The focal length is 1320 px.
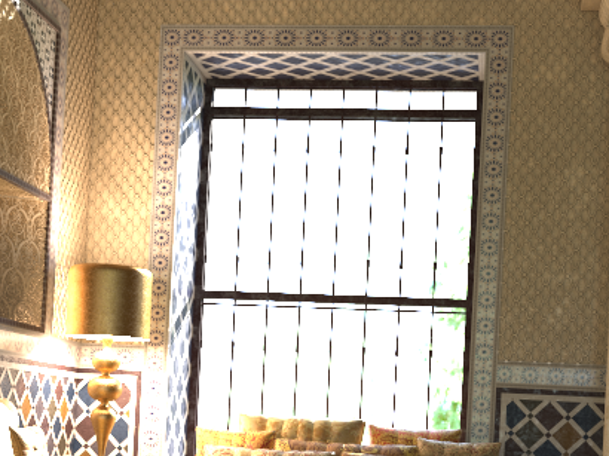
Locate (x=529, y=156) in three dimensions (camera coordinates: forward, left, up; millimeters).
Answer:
(12089, -2025, 625)

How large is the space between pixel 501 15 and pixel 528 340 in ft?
9.72

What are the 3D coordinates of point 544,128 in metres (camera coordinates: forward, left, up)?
(12.11, -2.16, 0.88)

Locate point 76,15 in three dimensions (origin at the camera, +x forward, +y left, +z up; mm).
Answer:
(12231, 2062, 1894)

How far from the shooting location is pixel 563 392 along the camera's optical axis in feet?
38.4

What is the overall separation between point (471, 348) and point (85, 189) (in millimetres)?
3914

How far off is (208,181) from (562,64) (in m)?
3.68

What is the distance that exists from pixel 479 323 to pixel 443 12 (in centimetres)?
285

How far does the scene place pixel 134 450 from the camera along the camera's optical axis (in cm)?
1218

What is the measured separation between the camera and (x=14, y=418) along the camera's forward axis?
999cm

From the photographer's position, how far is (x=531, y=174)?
39.6 ft

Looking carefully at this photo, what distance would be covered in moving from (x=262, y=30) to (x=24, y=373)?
398 centimetres

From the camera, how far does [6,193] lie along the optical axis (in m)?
11.1

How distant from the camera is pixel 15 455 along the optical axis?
9447 mm

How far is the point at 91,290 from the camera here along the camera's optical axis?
11.3 metres

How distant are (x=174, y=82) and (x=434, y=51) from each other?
2440mm

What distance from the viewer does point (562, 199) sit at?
39.3ft

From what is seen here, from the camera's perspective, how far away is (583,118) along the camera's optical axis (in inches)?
475
